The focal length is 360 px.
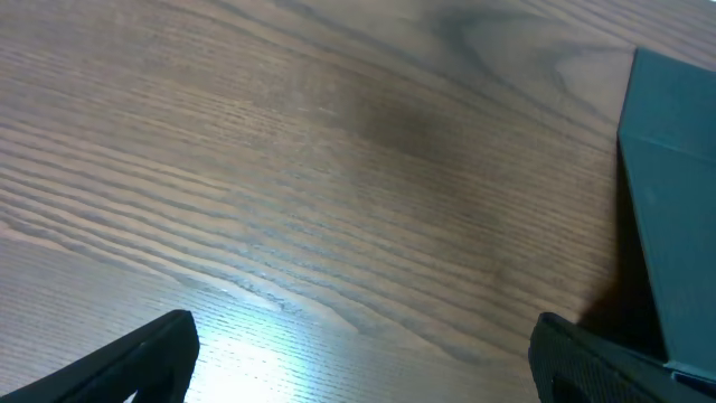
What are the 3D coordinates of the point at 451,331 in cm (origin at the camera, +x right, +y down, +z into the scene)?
(6.9, 9.8, 27.5)

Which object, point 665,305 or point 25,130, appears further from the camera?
point 25,130

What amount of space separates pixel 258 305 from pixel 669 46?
400 mm

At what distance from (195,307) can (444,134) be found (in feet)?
0.748

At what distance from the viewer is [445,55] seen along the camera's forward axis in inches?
11.50

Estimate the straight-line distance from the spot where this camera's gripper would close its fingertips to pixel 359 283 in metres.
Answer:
0.180

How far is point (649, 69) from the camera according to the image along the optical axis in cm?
30.3

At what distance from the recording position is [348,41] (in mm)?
287

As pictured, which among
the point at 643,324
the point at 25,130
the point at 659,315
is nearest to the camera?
the point at 659,315

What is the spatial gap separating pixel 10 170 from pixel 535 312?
0.405 m

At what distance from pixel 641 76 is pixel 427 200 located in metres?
0.213

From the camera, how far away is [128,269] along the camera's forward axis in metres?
0.261

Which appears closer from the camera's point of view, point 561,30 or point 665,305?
point 665,305

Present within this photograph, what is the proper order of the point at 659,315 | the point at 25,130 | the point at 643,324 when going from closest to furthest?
the point at 659,315, the point at 25,130, the point at 643,324

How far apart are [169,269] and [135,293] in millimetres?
29

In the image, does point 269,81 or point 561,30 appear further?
point 561,30

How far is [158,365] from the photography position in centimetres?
8.0

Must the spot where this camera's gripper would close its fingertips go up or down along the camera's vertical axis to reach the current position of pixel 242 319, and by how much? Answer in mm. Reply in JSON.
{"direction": "down", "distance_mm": 52}

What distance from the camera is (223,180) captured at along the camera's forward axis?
0.271 meters

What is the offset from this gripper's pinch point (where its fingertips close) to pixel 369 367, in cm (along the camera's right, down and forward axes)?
(0.8, 8.9, 17.3)

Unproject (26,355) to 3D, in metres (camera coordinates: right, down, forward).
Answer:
(-0.234, 0.107, 0.252)

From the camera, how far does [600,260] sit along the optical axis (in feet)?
0.946

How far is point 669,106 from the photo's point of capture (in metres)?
0.302

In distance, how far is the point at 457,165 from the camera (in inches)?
11.24

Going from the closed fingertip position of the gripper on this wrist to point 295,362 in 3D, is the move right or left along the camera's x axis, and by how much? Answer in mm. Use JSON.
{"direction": "left", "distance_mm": 46}

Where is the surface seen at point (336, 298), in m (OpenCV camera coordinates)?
(-0.018, 0.071, 0.271)
